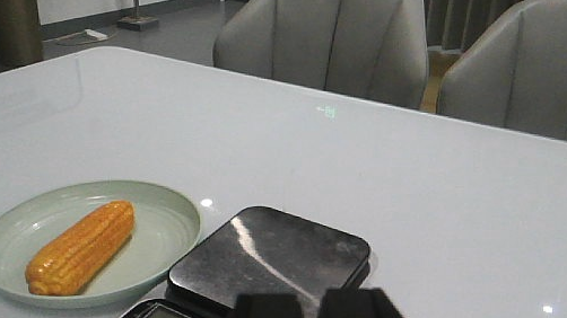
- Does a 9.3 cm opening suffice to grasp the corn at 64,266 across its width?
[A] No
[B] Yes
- [B]
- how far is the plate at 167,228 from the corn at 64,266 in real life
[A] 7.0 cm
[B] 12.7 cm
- [B]
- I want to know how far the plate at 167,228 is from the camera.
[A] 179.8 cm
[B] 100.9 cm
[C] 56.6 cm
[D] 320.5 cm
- [C]
